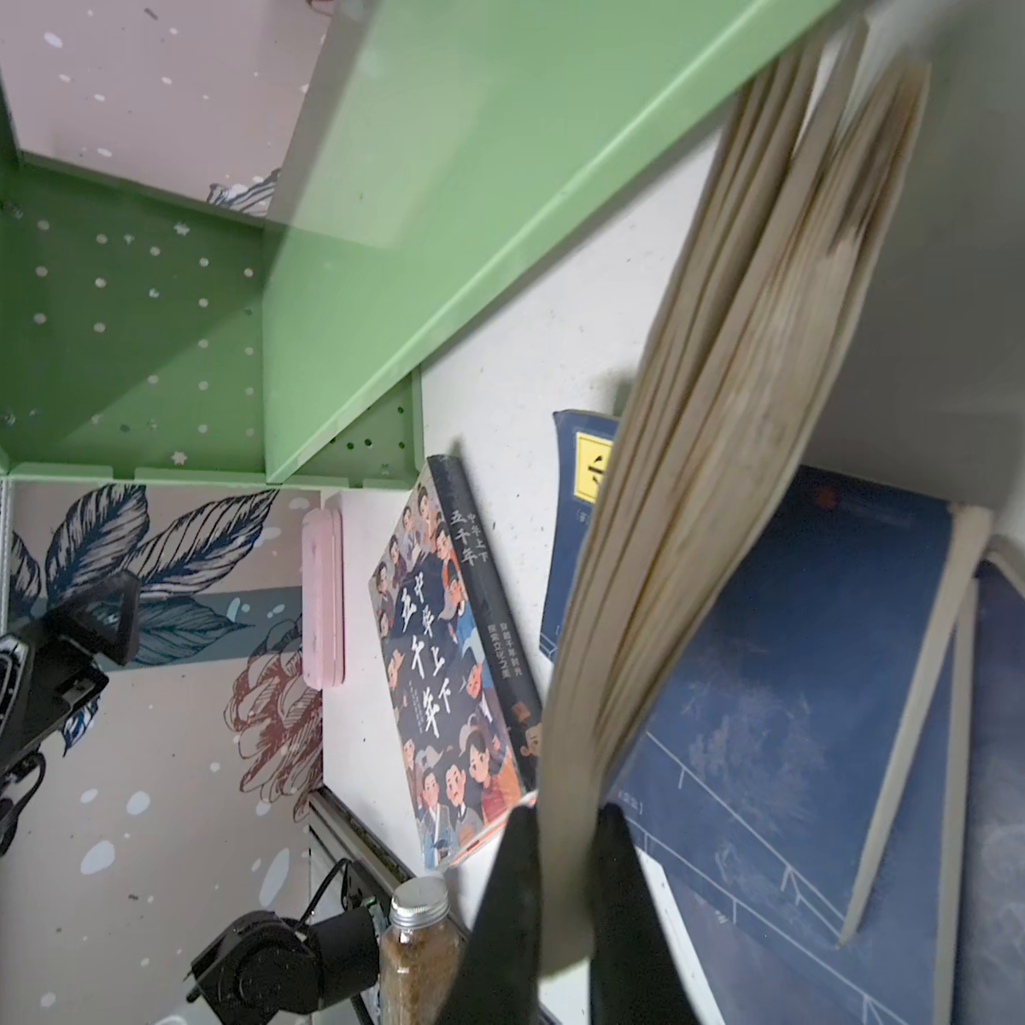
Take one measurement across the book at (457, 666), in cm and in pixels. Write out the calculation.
True size ≈ 23.8 cm
Opposite edges: (419, 477), (492, 834)
Apparent size = √((492 − 419)² + (834 − 477)²) = 364 px
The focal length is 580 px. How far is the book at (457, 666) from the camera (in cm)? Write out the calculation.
Depth = focal length × true size / apparent size = 580 × 23.8 / 364 = 37.9 cm
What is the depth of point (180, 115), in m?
0.62
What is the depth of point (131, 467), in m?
0.39
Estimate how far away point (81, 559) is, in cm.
69.6
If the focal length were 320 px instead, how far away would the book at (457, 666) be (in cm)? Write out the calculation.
Depth = focal length × true size / apparent size = 320 × 23.8 / 364 = 20.9 cm
